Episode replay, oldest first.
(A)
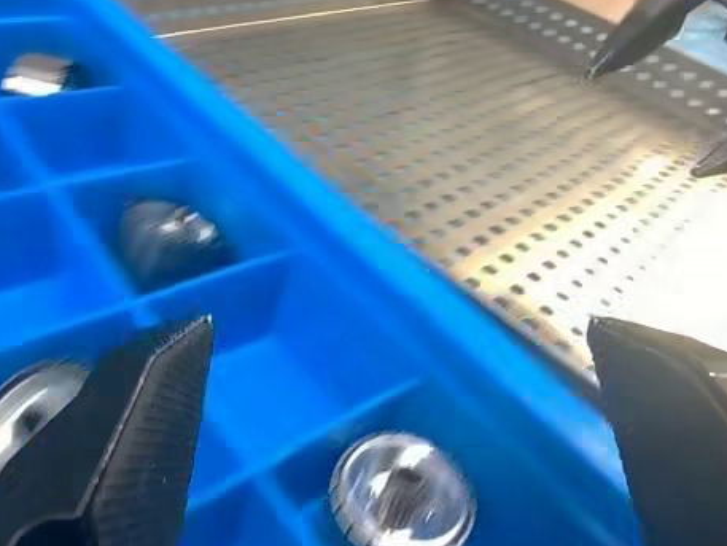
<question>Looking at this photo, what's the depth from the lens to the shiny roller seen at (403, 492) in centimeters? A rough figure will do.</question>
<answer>15</answer>
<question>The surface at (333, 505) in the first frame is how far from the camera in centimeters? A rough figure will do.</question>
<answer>14</answer>
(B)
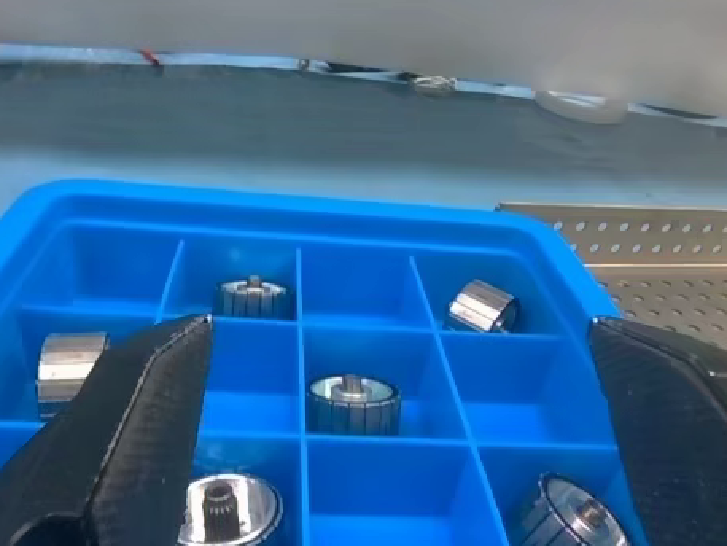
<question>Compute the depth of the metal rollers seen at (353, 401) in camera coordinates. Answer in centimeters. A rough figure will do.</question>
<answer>21</answer>
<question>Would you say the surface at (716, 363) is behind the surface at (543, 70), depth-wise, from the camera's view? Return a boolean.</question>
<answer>false</answer>
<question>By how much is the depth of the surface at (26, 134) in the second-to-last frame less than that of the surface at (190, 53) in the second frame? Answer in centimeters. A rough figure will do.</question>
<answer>39</answer>
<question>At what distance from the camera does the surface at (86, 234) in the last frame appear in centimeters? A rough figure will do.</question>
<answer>26</answer>
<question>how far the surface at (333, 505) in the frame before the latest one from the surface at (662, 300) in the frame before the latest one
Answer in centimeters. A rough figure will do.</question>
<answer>21</answer>
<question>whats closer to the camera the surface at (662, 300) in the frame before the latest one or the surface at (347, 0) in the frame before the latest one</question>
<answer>surface at (662, 300) in the frame before the latest one</answer>
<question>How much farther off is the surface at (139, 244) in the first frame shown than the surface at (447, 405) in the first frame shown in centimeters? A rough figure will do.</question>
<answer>4</answer>
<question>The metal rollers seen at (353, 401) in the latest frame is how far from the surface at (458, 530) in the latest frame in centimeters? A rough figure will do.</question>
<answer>5</answer>
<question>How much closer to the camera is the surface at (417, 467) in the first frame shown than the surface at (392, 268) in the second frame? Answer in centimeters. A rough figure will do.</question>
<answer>13</answer>
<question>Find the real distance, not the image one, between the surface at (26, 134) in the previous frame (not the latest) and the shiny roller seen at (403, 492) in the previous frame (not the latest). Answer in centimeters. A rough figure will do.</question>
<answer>18</answer>
